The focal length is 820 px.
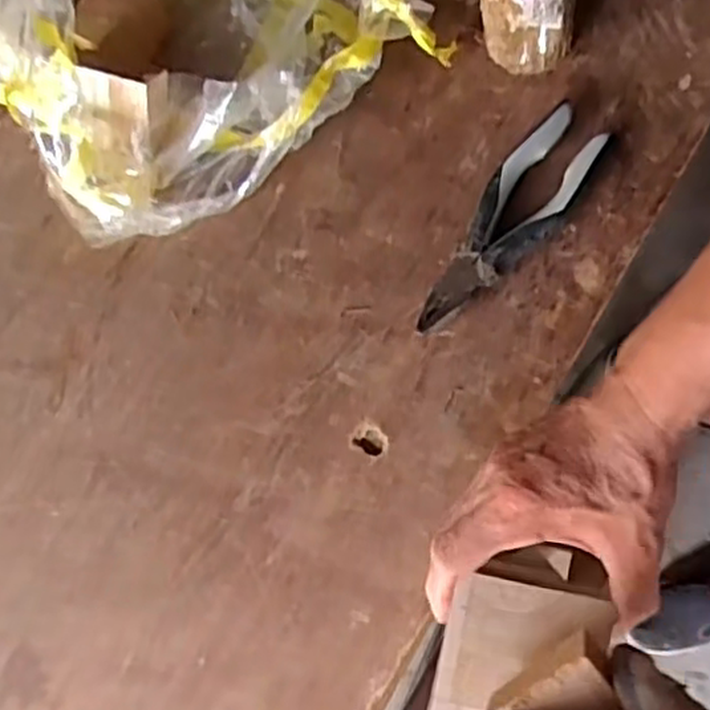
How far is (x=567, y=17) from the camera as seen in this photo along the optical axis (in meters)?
0.557

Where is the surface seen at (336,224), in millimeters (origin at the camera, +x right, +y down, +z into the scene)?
(-9, -96, 619)

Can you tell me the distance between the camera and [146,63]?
0.633 m

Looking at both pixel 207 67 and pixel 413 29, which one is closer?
pixel 413 29

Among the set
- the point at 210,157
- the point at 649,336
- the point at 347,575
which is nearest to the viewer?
the point at 649,336

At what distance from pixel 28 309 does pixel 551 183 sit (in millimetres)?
396

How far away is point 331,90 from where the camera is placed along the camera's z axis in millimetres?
596

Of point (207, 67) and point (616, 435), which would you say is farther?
point (207, 67)

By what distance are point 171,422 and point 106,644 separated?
0.510ft

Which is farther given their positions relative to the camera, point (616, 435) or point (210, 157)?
point (210, 157)

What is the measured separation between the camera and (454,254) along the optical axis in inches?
22.89

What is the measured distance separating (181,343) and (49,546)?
16.6cm

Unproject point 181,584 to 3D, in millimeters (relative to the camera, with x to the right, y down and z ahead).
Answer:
(-115, 159, 593)

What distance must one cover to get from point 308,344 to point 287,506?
11.6cm

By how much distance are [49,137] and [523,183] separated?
0.328m

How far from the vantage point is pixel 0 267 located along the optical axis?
2.164 ft

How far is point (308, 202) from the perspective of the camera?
0.627 meters

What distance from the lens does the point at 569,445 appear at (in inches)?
15.80

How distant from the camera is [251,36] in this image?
2.110ft

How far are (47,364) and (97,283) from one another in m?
0.068

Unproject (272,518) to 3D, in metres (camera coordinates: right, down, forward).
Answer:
(-0.053, 0.113, 0.586)

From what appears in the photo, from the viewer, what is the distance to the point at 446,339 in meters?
0.590

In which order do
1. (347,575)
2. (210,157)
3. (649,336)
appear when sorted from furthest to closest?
(210,157) > (347,575) > (649,336)
